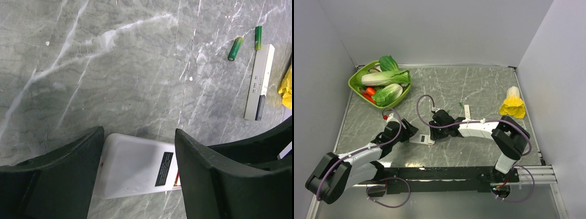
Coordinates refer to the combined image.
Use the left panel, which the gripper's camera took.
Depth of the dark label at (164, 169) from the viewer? Around 0.189m.
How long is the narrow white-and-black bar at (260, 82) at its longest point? Around 0.149m.
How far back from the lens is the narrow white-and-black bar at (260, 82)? Around 0.346m.
